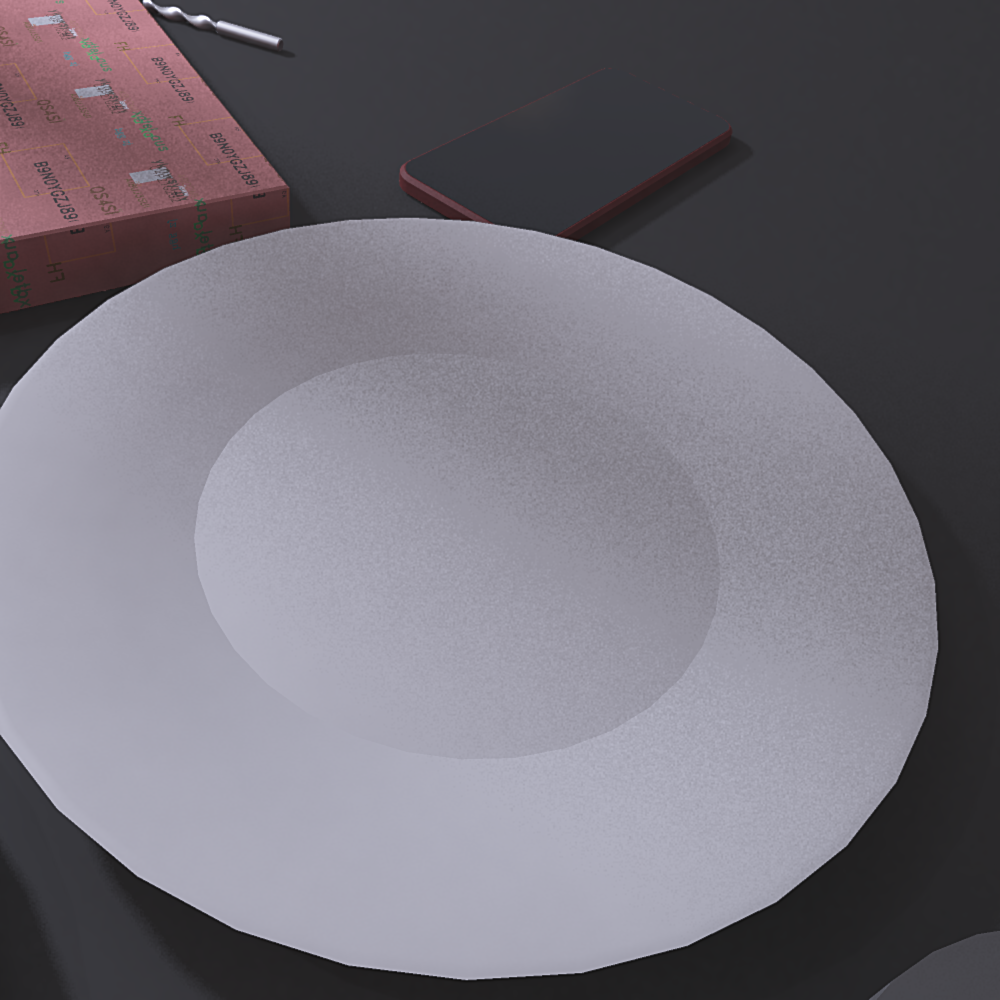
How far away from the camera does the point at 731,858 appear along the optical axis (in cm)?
21.6

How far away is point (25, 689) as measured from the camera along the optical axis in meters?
0.220

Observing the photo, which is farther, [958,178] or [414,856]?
[958,178]

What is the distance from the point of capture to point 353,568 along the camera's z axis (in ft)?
0.888

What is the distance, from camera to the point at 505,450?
1.010 ft

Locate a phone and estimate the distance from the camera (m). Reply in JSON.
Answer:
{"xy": [568, 157], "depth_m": 0.421}

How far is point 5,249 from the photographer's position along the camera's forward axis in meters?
0.310

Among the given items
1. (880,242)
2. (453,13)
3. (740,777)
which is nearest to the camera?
(740,777)

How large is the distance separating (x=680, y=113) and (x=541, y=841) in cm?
35.1

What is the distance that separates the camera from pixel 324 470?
293 mm

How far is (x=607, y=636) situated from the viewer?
0.267 meters

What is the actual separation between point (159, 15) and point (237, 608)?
344 mm

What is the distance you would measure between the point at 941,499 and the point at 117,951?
262 mm

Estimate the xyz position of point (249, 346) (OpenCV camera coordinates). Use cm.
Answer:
(-7.6, -4.7, 31.5)

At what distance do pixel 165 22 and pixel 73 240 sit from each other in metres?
0.206

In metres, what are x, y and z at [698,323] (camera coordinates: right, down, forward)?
(0.066, -0.058, 0.342)

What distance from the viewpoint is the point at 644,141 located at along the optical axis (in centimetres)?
43.8

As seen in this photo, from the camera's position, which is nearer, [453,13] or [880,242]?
[880,242]
